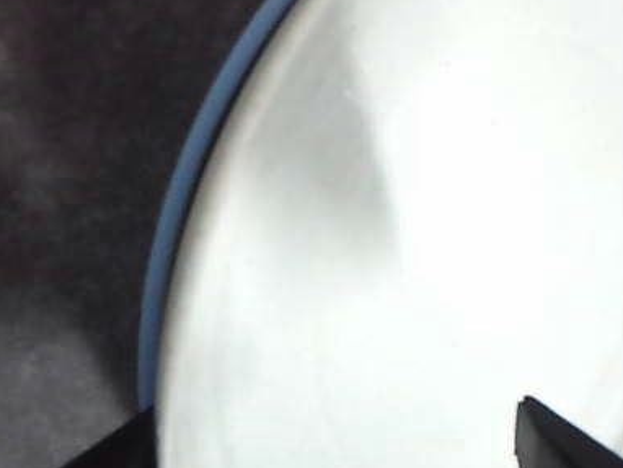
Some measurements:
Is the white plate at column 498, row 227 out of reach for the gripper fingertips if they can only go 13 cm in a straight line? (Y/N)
N.
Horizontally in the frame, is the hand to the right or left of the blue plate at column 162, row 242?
Right.
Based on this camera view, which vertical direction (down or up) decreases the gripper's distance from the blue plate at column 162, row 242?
Up.
